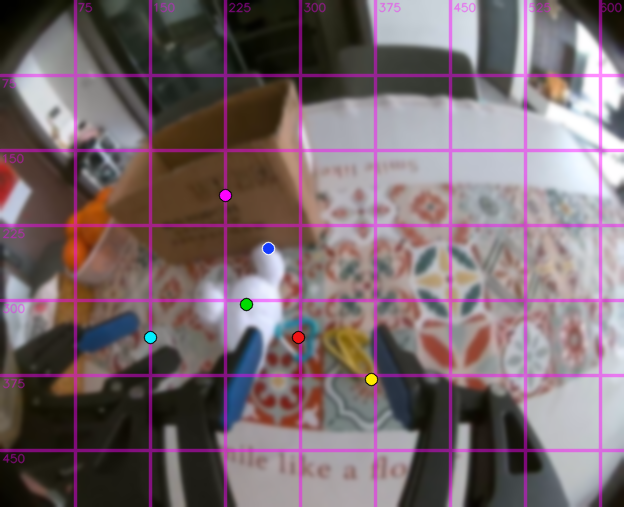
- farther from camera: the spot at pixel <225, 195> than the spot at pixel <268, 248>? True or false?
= False
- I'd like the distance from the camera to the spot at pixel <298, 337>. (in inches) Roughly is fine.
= 10
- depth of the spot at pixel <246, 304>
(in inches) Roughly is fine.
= 8
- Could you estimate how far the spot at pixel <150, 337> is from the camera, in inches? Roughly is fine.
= 11
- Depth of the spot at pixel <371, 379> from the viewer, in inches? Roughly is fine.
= 8
